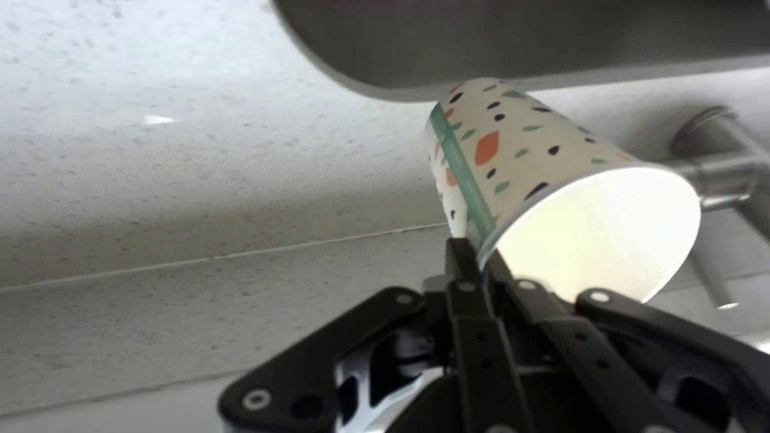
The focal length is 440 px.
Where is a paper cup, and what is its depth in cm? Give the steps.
Pixel: (584, 212)
Edge pixels: (424, 140), (676, 271)
Span in pixels = sqrt((676 - 424)^2 + (271 - 140)^2) = 284 px
Actual span ≈ 12.0 cm
Depth = focal length * actual span / span in pixels = 440 * 12.0 / 284 = 18.6 cm
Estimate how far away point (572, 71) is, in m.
0.336
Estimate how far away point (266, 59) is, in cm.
25.6
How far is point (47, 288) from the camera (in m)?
0.339
